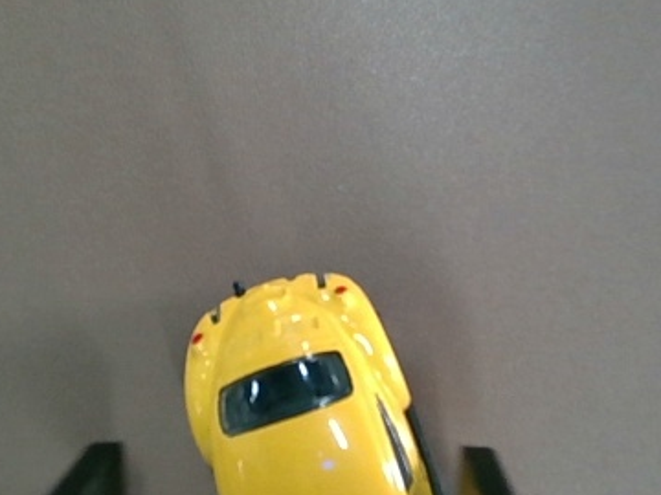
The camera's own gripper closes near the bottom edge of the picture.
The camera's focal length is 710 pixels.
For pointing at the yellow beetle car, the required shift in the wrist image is up.
